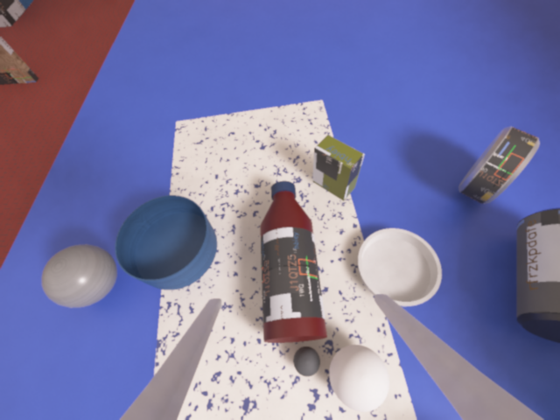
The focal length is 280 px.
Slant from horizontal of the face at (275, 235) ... 23 degrees
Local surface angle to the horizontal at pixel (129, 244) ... 88 degrees
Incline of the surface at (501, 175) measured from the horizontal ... 55 degrees
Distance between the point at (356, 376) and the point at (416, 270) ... 13.9 cm
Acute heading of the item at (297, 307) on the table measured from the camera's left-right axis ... 86 degrees
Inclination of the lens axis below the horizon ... 60 degrees
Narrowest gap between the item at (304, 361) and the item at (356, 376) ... 1.0 cm
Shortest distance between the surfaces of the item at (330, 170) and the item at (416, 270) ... 5.9 cm
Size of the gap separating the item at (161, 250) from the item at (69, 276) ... 1.1 cm
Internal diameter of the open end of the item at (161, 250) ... 9.9 cm
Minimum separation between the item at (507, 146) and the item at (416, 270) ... 7.7 cm
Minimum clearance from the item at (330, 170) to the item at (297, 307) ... 3.5 cm
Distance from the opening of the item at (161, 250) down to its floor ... 3.8 cm
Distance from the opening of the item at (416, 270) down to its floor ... 1.4 cm
